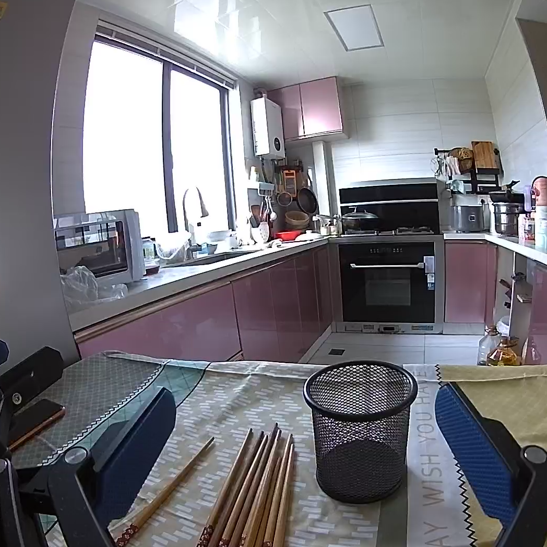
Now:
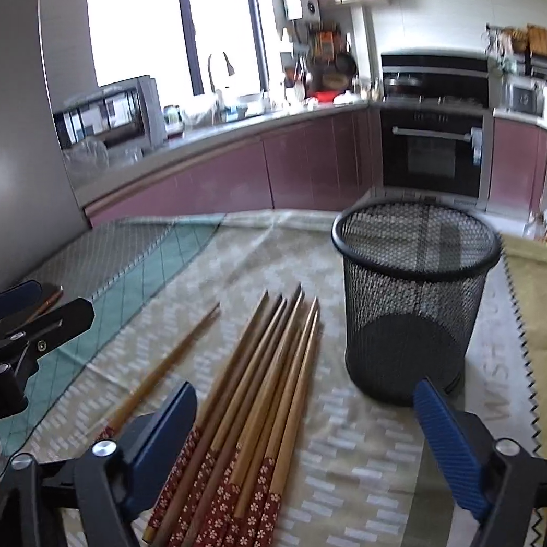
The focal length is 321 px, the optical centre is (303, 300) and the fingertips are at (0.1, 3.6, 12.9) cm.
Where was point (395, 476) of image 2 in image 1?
out of view
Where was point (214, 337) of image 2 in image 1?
[212, 464]
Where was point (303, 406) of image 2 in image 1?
[288, 508]
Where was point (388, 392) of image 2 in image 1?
[349, 495]
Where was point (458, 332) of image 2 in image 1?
[399, 449]
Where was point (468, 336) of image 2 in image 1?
[405, 452]
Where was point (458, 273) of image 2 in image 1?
[392, 411]
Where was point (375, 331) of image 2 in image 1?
[337, 454]
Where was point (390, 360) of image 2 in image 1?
[347, 473]
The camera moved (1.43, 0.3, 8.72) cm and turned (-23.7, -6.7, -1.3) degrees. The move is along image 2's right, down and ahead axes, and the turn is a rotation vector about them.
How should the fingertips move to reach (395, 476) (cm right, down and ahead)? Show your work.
In image 1: out of view, so can't triangulate
Depth ≈ 14.4 cm
Right of the camera ≈ 4.8 cm
Down from the camera ≈ 9.1 cm
Offset = (right, down, depth) − fingertips = (4.8, 9.1, 14.4) − (0.1, 3.6, 12.9) = (4.7, 5.5, 1.5) cm
Between the fingers? no
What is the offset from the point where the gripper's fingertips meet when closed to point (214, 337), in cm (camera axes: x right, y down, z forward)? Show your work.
In image 1: (212, 464)
Lens distortion: too large to triangulate
Depth ≈ 25.0 cm
Right of the camera ≈ -7.2 cm
Down from the camera ≈ 3.0 cm
Offset = (right, down, depth) − fingertips = (-7.2, 3.0, 25.0) − (0.1, 3.6, 12.9) = (-7.3, -0.6, 12.1) cm
Between the fingers? no
